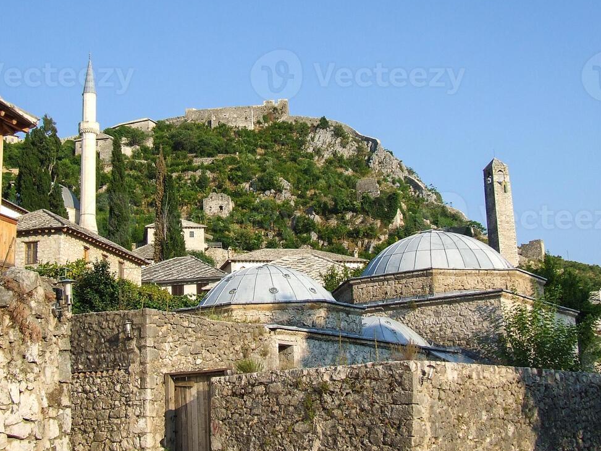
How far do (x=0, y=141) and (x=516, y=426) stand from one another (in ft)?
32.1

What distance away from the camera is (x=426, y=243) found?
82.5 feet

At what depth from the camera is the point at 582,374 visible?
1481 centimetres

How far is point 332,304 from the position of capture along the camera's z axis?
65.2ft

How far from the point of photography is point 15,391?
20.4 feet

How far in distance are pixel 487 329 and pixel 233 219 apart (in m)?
54.6

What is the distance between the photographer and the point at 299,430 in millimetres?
10910

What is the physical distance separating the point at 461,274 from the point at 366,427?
14101mm

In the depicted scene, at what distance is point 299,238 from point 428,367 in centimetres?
6186

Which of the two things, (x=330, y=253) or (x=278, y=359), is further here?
(x=330, y=253)

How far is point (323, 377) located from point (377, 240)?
60.6 metres

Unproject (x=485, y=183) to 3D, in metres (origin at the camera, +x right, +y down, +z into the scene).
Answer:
(15.30, -3.49, 63.18)

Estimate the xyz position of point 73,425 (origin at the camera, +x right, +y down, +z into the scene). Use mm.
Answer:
(-4118, 3623, 13439)

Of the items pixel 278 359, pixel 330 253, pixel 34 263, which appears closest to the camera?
pixel 278 359

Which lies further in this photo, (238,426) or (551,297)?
(551,297)

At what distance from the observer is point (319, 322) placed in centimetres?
1953

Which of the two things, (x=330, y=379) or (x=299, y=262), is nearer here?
(x=330, y=379)

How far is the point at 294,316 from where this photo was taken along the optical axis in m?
19.6

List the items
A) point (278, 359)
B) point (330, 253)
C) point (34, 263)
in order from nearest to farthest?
point (278, 359)
point (34, 263)
point (330, 253)

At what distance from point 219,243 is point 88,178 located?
75.9 ft

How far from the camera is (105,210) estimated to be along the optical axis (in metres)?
67.1

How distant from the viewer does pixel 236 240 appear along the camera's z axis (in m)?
69.7

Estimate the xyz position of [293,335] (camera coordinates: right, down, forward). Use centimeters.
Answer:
(-17, 245, 1682)
